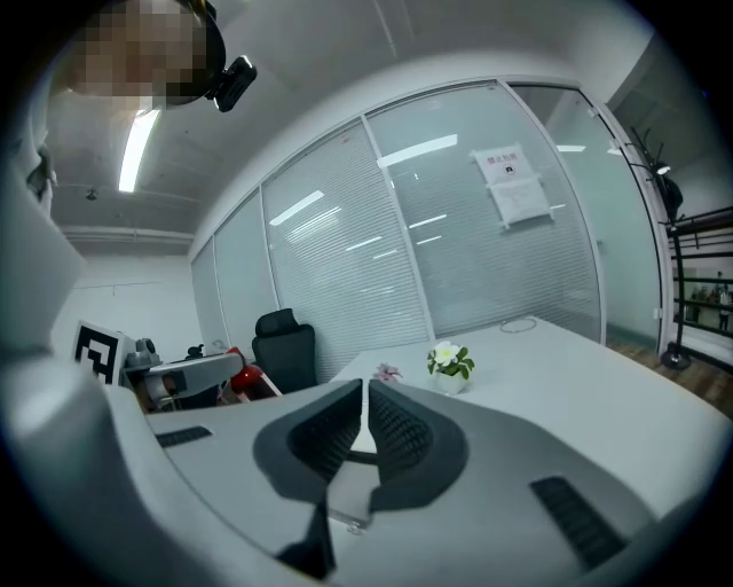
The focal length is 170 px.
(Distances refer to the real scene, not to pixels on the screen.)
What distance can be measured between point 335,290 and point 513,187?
47.93 inches

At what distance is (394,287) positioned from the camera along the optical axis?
0.96 m

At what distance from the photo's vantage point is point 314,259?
44.95 inches

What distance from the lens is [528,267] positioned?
27.81 inches

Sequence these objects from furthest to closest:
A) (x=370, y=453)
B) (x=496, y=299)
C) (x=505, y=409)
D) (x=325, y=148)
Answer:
(x=325, y=148) > (x=496, y=299) > (x=505, y=409) > (x=370, y=453)

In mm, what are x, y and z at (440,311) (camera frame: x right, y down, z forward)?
(383, 87, 895)

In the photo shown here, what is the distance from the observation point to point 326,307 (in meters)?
1.13

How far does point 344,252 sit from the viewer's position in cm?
105.7

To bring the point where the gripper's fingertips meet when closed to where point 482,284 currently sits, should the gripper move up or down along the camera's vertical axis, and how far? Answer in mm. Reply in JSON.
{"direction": "up", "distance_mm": 107}

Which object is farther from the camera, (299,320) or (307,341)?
(299,320)

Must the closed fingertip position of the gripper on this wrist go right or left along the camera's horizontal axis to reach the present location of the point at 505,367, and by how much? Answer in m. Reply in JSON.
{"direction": "right", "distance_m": 0.429}

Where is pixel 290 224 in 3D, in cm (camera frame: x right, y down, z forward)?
(-61.1, -54.7, 120.4)

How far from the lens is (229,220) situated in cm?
154.5

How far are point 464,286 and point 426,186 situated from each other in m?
0.60

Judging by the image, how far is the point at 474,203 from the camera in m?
0.78

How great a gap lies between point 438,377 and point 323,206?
1.18m

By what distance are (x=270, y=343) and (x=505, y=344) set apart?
4.495ft

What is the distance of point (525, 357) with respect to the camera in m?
0.43

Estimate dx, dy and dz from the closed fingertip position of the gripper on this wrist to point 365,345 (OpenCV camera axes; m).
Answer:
(-0.017, 0.263, 0.947)

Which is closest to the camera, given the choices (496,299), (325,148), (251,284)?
(496,299)

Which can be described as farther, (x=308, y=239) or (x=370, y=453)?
(x=308, y=239)

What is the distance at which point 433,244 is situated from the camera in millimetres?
881

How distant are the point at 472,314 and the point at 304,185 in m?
1.44

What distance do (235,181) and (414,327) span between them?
2.43m

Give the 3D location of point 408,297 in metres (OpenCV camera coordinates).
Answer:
(0.213, 0.013, 0.940)

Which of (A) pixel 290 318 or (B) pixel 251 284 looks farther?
(B) pixel 251 284

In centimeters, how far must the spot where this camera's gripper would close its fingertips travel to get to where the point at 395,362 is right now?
70.1
